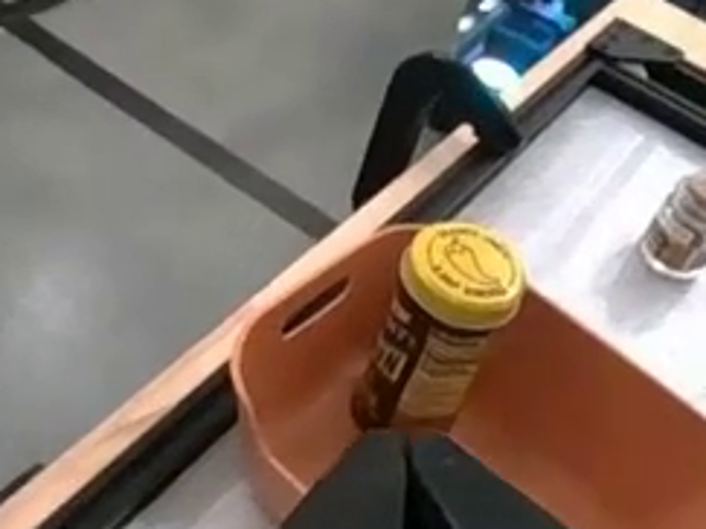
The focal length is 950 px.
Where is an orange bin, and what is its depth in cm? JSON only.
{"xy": [570, 422], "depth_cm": 42.2}
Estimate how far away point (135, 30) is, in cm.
208.8
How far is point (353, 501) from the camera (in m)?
0.08
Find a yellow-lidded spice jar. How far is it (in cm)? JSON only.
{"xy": [463, 263], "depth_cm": 38.2}
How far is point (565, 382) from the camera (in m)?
0.41
